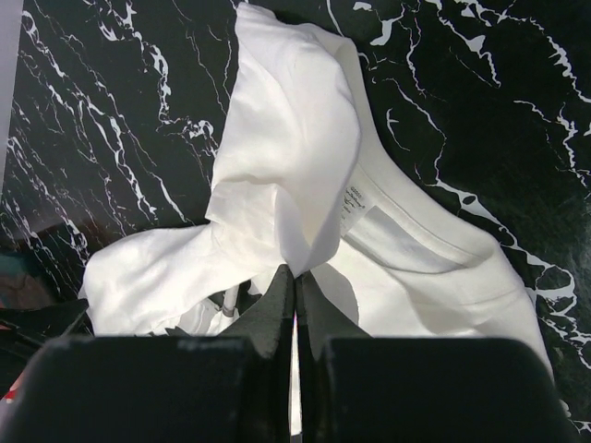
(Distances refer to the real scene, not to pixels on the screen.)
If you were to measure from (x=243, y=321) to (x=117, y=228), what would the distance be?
418 millimetres

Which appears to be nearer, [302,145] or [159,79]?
[302,145]

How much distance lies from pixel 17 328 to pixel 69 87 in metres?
0.31

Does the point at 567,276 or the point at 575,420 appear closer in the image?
the point at 567,276

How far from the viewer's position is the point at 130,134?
14.48 inches

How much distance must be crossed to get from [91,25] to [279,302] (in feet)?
1.25

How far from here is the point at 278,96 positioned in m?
0.23

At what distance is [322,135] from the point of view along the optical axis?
210 millimetres

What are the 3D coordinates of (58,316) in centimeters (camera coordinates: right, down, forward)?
(-33.6, 12.7, 50.0)

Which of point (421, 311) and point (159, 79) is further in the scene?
point (159, 79)

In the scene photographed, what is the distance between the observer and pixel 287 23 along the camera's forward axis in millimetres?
234

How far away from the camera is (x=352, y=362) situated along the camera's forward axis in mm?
32

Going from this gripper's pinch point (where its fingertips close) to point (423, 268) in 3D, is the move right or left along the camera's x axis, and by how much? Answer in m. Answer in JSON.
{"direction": "right", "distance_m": 0.081}

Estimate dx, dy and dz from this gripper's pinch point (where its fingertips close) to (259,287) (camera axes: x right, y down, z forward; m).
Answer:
(-0.035, 0.037, 0.180)

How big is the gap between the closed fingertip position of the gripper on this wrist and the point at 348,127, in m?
0.09

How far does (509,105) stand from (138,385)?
207mm

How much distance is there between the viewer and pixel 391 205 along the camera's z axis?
230mm

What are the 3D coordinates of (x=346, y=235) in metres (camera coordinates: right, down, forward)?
(0.034, 0.007, 0.256)

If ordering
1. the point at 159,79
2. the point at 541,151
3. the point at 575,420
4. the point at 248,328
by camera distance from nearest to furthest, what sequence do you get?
the point at 248,328 → the point at 541,151 → the point at 575,420 → the point at 159,79

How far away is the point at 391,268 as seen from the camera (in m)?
0.24

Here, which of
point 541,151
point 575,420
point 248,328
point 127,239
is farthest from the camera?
point 127,239

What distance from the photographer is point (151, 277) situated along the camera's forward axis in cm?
38.8

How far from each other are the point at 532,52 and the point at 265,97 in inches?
5.73

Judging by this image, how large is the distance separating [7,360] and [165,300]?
9.93 inches

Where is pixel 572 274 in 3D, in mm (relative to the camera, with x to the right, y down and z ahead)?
(146, 26, 191)

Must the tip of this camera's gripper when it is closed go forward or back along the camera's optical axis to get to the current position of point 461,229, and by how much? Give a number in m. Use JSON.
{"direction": "forward", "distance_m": 0.061}

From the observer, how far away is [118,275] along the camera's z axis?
42.9cm
